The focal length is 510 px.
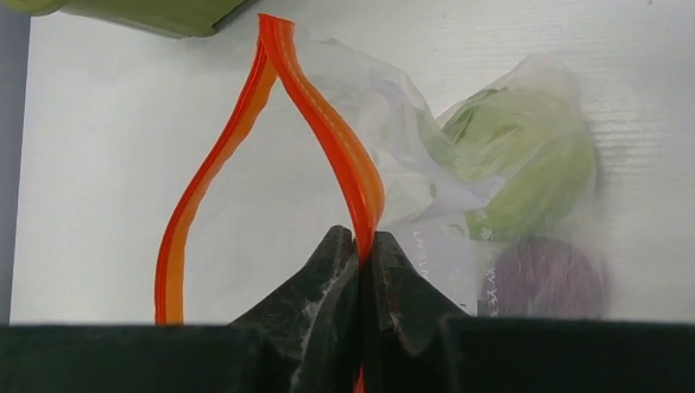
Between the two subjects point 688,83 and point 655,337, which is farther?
point 688,83

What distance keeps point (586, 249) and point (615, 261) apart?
2.0cm

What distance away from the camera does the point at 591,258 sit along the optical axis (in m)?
0.34

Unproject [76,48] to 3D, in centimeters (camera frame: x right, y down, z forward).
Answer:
(-32.5, -17.9, 61.9)

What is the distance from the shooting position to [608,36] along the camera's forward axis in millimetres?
335

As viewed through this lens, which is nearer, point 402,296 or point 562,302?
point 402,296

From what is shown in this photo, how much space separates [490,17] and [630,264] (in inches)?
7.91

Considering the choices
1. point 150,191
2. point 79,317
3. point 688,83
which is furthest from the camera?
point 79,317

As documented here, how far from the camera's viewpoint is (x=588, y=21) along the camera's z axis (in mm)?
341

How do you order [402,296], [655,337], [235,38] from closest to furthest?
[655,337] < [402,296] < [235,38]

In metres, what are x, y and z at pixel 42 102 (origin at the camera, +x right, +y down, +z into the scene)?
(-0.382, -0.118, 0.650)

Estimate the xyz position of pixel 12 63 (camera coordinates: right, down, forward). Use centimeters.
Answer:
(-43.8, -17.5, 67.7)

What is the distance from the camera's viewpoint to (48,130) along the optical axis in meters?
0.64

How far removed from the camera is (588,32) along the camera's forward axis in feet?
1.12

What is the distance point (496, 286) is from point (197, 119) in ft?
1.10

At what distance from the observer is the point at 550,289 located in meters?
0.34

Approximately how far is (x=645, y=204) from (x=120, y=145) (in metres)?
0.52

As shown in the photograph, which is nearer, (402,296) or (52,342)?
(52,342)

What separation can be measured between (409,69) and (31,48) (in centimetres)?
53.2

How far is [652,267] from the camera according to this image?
0.32 metres

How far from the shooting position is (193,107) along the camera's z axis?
1.713ft

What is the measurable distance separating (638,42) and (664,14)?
2.2 cm

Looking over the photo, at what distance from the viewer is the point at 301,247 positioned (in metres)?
0.45
